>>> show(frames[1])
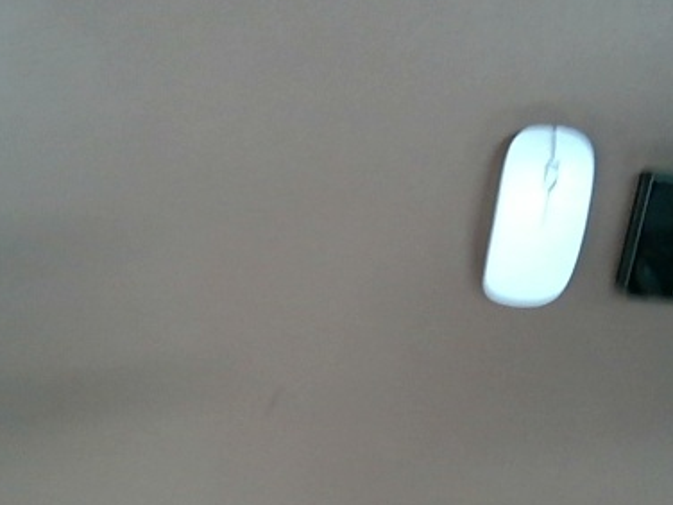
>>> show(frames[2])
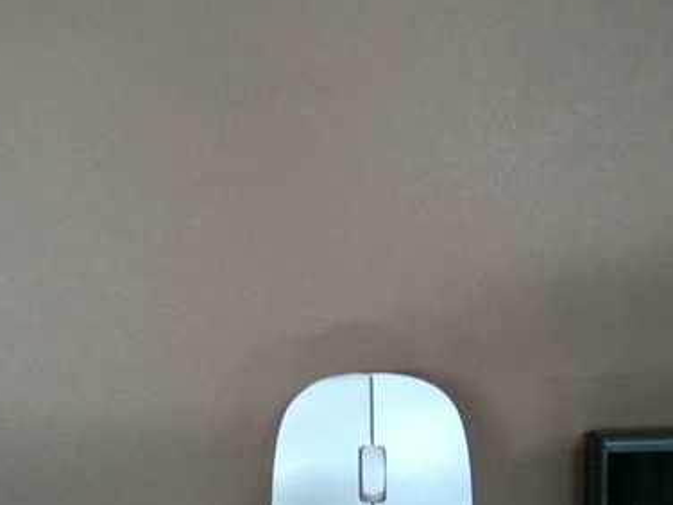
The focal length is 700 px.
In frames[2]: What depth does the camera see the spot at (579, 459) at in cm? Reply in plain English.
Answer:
The spot at (579, 459) sits 20.4 cm from the camera.
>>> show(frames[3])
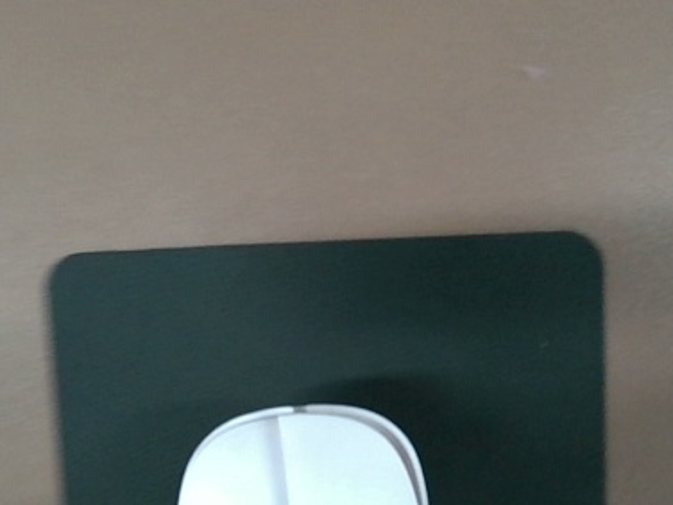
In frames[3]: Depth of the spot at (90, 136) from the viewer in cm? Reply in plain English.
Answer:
The range from the camera to the spot at (90, 136) is 20.6 cm.
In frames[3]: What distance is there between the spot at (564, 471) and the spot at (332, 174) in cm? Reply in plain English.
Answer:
A string stretched from the spot at (564, 471) to the spot at (332, 174) would measure 11.1 cm.
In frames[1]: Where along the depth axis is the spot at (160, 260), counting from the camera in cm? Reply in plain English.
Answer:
The spot at (160, 260) appears at a camera distance of 45.1 cm.
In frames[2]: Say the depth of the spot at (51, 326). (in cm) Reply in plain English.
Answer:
The spot at (51, 326) sits 21.0 cm from the camera.
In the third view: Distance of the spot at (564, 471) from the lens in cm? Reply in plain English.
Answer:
From where the picture was taken, the spot at (564, 471) is about 19.9 cm away.
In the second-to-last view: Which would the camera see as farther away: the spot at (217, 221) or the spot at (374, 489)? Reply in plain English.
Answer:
Of the spot at (217, 221) and the spot at (374, 489), the more distant from the viewpoint is the spot at (217, 221).
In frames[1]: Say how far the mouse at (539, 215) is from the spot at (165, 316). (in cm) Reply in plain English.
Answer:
The direct distance between the mouse at (539, 215) and the spot at (165, 316) works out to 24.9 cm.
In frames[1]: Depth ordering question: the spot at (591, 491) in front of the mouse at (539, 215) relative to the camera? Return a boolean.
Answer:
False
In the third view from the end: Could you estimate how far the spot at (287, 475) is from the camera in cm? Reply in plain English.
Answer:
The spot at (287, 475) lies at roughly 49.2 cm from the camera.
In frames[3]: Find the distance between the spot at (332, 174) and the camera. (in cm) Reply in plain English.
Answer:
The estimated depth of the spot at (332, 174) from the camera is 20.5 cm.
